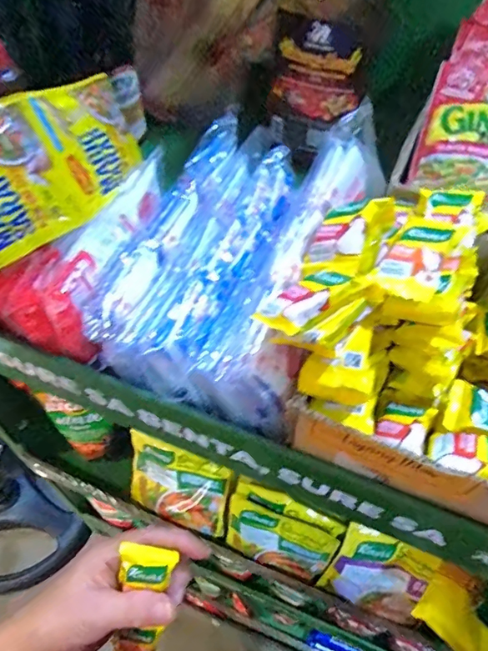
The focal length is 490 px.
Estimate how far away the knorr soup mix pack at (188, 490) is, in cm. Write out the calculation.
Opposite edges: (132, 429), (222, 537)
Physical span: about 15.3 cm
Span in the image = sqrt((222 - 132)^2 + (537 - 429)^2) = 141 px
Distance from the camera = focal length * physical span / span in the image = 490 * 15.3 / 141 = 53.2 cm
